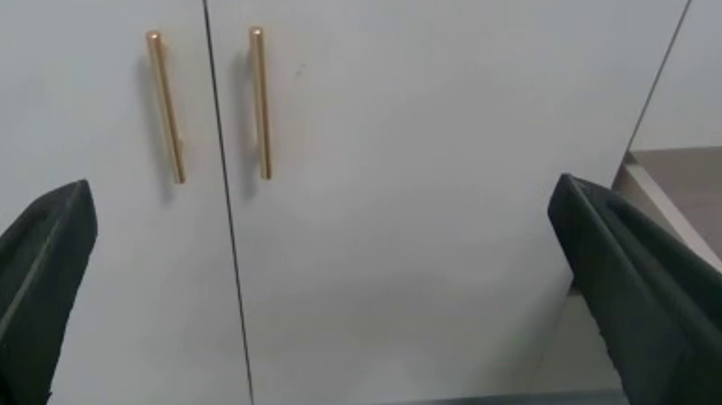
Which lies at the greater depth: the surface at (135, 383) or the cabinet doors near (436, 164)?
Looks like the surface at (135, 383).
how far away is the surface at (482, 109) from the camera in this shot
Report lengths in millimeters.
Maybe 572mm.
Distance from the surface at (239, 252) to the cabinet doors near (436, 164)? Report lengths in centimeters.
I'd say 22.1cm.
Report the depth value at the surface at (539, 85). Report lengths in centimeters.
It's 56.6cm away.
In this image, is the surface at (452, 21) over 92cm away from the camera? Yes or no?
no
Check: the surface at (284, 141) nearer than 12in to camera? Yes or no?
no
